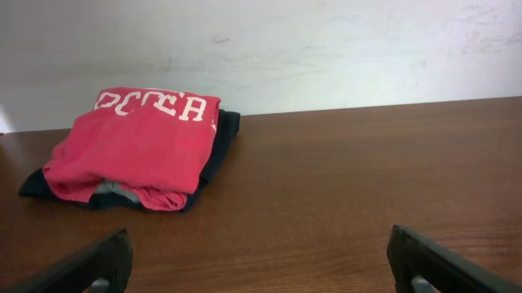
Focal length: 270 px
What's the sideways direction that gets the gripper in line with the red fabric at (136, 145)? Left.
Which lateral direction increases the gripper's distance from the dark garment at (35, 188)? Right.
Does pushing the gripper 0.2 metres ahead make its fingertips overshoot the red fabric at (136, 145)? No.
